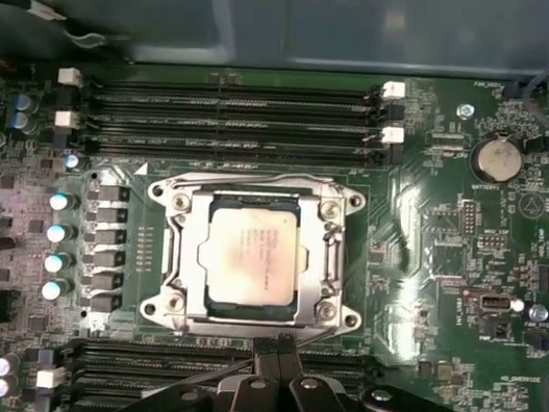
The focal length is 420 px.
how far is the spot at pixel [541, 332] from the cpu cover @ [179, 252] in real life
(in inches) Digits only.
Answer:
6.7
Estimate how far from the lens the cpu cover @ [179, 252] is. (in inches) Digits only.
Answer:
7.5
The spot at pixel [43, 120] is how far from the camera (inches)? Digits only.
Answer:
7.7
Please report the distance between the lens and the spot at pixel [359, 116]. (in inches) Digits only.
Answer:
7.7
How far away does the spot at pixel [541, 332] sit from the point where this was shot (inches)? Digits only.
Answer:
7.8
How far apart are the spot at pixel [359, 116] and the spot at pixel [43, 120] in real space, point to point (inches)? Digits only.
Answer:
6.0
Please estimate how far the spot at pixel [39, 194] lies from the spot at pixel [152, 105]. (in inches) Digits only.
Answer:
2.7
Is it more than 4 inches from the camera to the spot at pixel [39, 194]? (yes/no)
Answer:
Yes
